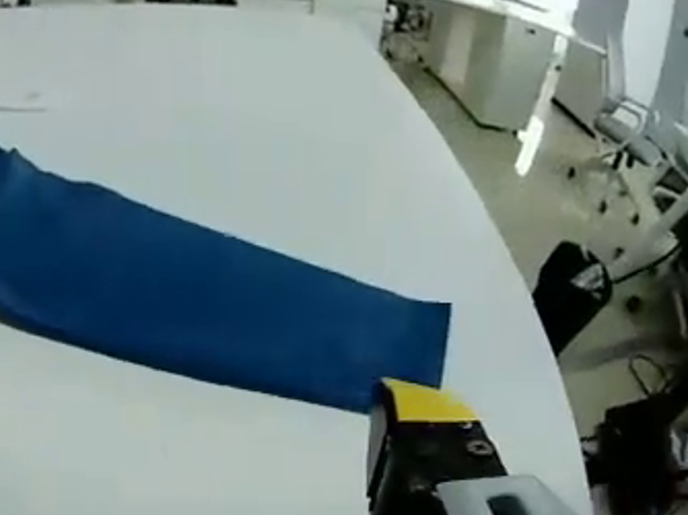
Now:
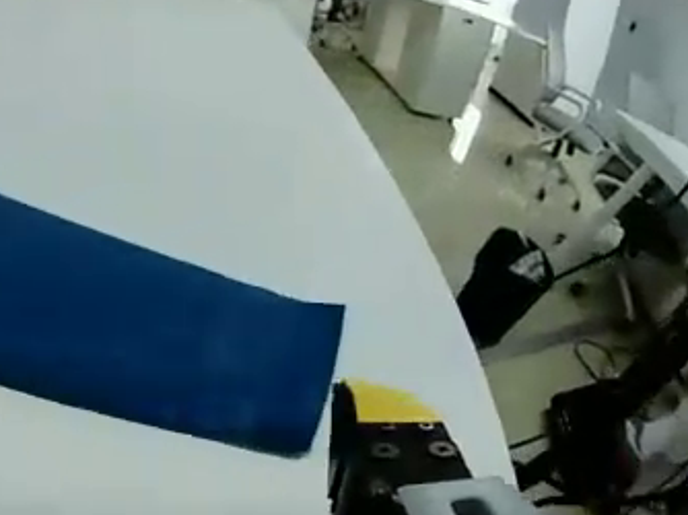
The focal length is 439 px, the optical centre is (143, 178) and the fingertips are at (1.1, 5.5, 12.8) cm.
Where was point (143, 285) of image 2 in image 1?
[282, 286]
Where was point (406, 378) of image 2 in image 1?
[484, 376]
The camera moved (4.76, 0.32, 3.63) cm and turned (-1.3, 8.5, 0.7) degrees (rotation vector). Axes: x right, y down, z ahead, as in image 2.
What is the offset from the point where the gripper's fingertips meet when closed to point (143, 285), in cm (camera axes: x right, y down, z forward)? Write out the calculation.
Match in image 1: (282, 286)
Lens distortion: too large to triangulate
Depth by eye ≈ 21.5 cm
Right of the camera ≈ 0.0 cm
Down from the camera ≈ 5.4 cm
From the fingertips = (right, down, depth) − fingertips = (0.0, 5.4, 21.5) − (1.1, 5.5, 12.8) = (-1.1, -0.1, 8.7) cm
Between the fingers? no
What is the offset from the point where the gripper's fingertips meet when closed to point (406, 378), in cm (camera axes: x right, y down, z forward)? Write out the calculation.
Match in image 1: (484, 376)
Lens distortion: too large to triangulate
Depth by eye ≈ 16.8 cm
Right of the camera ≈ 12.8 cm
Down from the camera ≈ 9.7 cm
From the fingertips = (right, down, depth) − fingertips = (12.8, 9.7, 16.8) − (1.1, 5.5, 12.8) = (11.7, 4.2, 4.0) cm
Between the fingers? no
